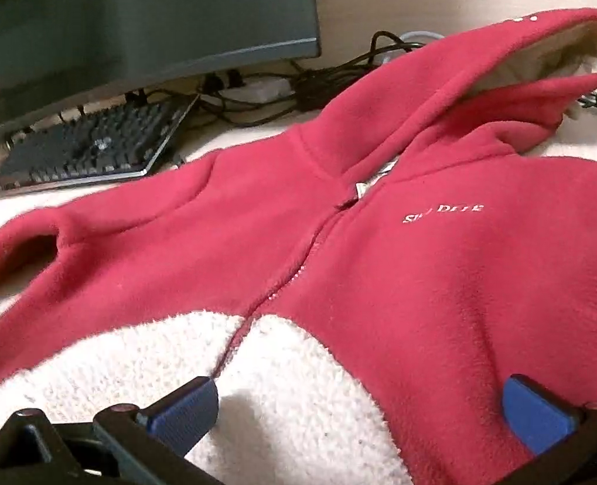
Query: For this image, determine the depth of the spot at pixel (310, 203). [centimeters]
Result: 27.8 centimeters
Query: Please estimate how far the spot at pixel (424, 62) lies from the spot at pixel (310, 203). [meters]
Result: 0.138 meters
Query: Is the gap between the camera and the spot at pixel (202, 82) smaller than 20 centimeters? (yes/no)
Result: no
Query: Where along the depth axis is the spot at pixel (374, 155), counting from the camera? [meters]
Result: 0.290 meters
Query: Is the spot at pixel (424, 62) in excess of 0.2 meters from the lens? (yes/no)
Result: yes
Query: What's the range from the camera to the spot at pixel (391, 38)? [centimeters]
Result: 46.4 centimeters
